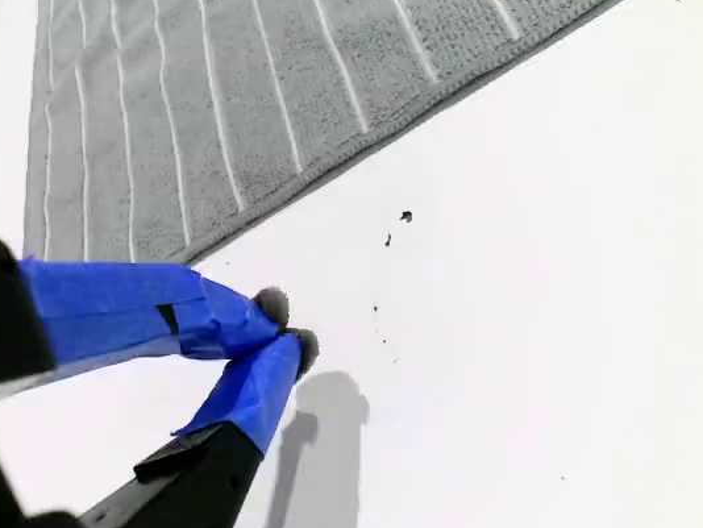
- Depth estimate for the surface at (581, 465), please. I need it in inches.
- From the look of it, the surface at (581, 465) is 4.8 in from the camera.
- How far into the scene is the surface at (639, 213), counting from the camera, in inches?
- Measured from the camera, the surface at (639, 213) is 5.2 in away.
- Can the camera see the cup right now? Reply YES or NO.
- NO
